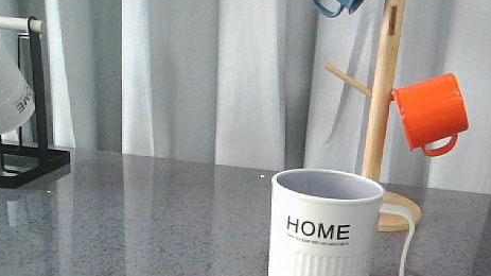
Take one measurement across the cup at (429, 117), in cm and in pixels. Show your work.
True size ≈ 6.8 cm
Edge pixels: (403, 126), (464, 107)
Size in the image = √((464 − 403)² + (126 − 107)²) = 64 px
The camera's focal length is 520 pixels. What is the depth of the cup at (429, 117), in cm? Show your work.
Distance from the camera = focal length × true size / size in the image = 520 × 6.8 / 64 = 55.2 cm
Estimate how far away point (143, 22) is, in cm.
69.9
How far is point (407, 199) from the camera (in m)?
0.664
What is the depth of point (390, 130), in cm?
75.2
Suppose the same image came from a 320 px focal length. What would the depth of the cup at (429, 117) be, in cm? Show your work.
Distance from the camera = focal length × true size / size in the image = 320 × 6.8 / 64 = 34.0 cm
